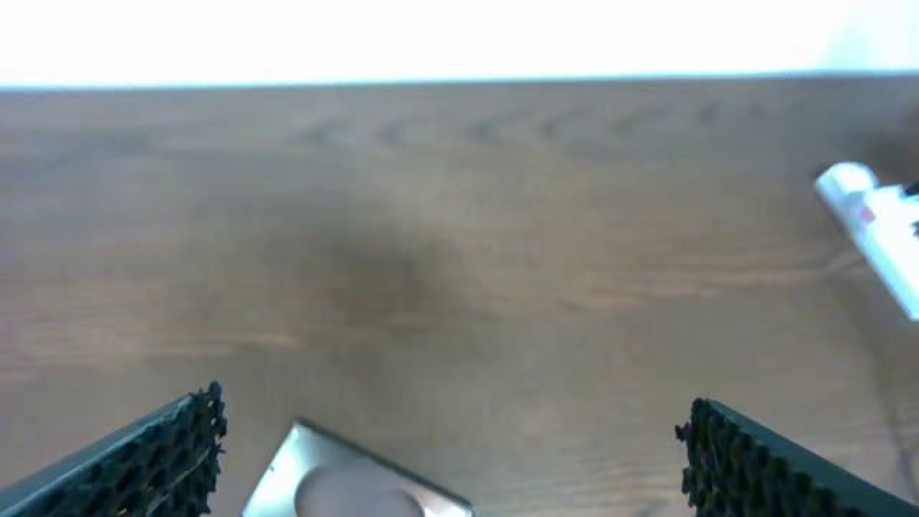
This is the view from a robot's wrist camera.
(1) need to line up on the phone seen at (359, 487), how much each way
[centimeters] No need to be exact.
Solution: 8 left; 25 down
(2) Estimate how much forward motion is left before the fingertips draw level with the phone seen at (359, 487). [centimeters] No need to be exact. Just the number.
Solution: 18
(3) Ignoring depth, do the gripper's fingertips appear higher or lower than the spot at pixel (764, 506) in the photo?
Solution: higher
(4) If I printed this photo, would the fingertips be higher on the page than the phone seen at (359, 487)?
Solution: yes
